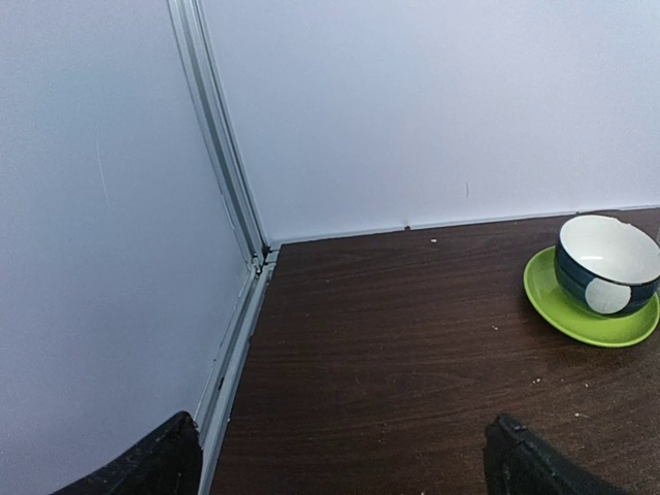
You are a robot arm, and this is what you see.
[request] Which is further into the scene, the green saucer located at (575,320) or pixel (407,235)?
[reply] pixel (407,235)
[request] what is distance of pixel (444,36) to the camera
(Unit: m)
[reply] 0.343 meters
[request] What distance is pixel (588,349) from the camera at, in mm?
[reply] 245 millimeters
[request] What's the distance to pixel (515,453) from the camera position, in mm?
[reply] 74 millimeters
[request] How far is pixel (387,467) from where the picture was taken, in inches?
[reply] 8.2 inches
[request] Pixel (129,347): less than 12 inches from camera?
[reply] yep
